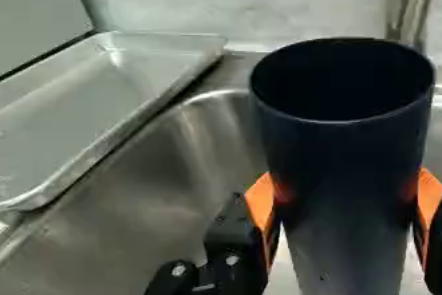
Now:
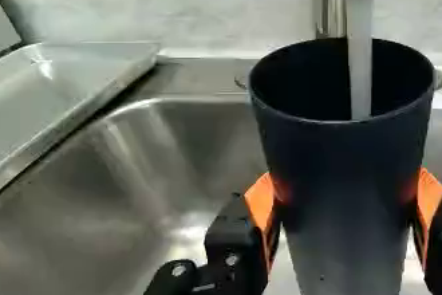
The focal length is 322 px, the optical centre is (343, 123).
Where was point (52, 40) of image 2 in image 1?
[124, 30]
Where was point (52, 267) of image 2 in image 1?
[127, 247]
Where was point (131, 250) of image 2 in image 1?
[192, 235]
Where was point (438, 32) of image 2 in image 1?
out of view
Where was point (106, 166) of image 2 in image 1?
[176, 154]
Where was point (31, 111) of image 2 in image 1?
[108, 97]
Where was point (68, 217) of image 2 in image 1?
[143, 200]
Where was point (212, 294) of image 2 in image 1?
on the gripper
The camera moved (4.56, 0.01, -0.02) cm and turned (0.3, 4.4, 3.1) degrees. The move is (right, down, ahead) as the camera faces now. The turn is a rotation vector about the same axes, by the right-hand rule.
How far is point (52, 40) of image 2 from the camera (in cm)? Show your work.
Same point in image 1: (124, 30)
Lens distortion: small
Corrected for the turn = (124, 30) rotated by (-0.3, -4.4, -3.1) degrees = (81, 40)
Disparity in x = 81 - 52 = 29 px
Pixels from centre = 81 - 343 = -262 px
Depth = (focal length × move right - pixels from centre × move ahead) / disparity = (322 × 4.56 - (-262) × (-0.02)) / 29 = (1468.32 - 5.24) / 29 = 1463.08 / 29 = 50.5 cm
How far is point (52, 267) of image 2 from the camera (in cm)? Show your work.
Same point in image 1: (127, 247)
Lens distortion: too large to triangulate
Depth ≈ 30.8 cm
